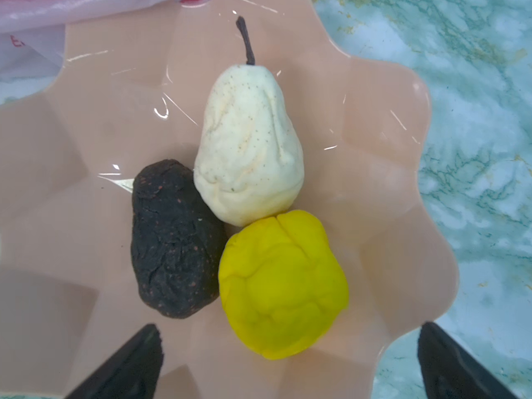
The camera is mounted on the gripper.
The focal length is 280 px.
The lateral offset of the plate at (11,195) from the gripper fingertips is 145 mm left.
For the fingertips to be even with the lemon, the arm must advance 33 mm.
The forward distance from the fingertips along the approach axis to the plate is 64 mm.
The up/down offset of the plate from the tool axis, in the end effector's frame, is 16 mm up.
